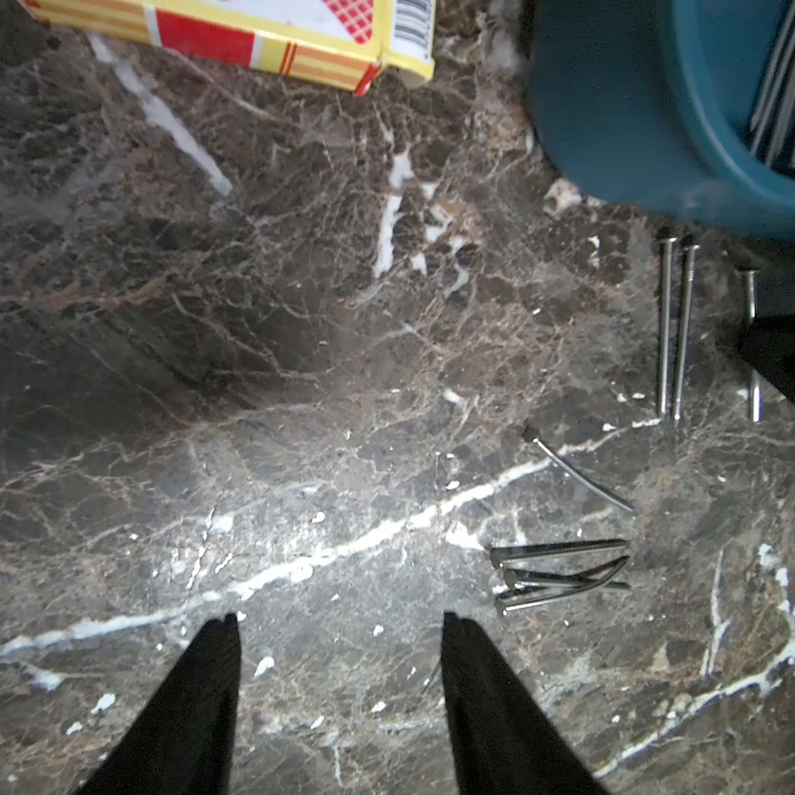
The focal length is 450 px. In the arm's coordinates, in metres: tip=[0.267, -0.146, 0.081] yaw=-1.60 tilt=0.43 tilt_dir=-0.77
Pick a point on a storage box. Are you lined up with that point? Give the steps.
Storage box: at (613, 103)
Where the gripper would land: (287, 509)
Gap right in the picture: about 0.082 m
Gap up in the picture: about 0.114 m
Picture right, in the arm's axes = (cos(yaw), sin(yaw)) = (cos(-1.60), sin(-1.60)) = (-0.029, -1.000)
Picture up, in the arm's axes = (-sin(yaw), cos(yaw)) = (1.000, -0.029)
Move = gap right * picture right + gap up * picture up = 0.082 * (-0.029, -1.000) + 0.114 * (1.000, -0.029) = (0.112, -0.085) m
Target = tip + move = (0.267, -0.146) + (0.112, -0.085) = (0.379, -0.231) m
Distance to move = sqrt(0.112^2 + (-0.085)^2) = 0.141 m
Lined up (within 0.02 m)? 0.141 >= 0.02, so no
